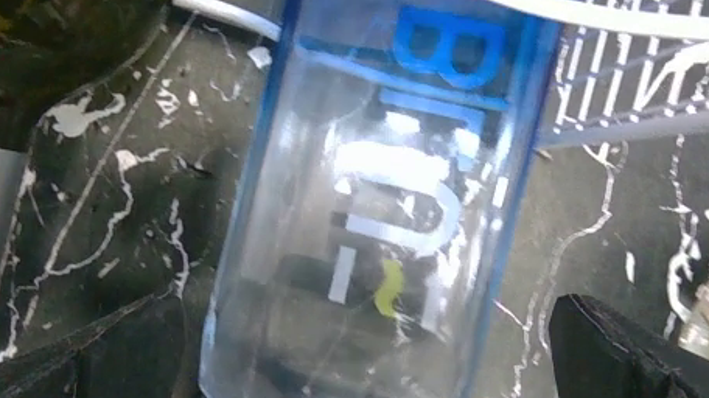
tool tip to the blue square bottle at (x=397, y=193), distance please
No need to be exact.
3 cm
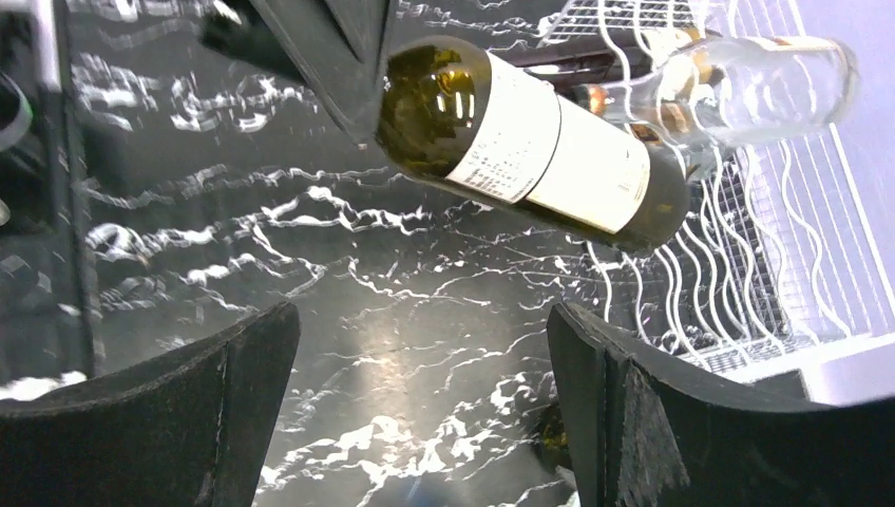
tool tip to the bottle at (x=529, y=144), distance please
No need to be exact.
11 cm
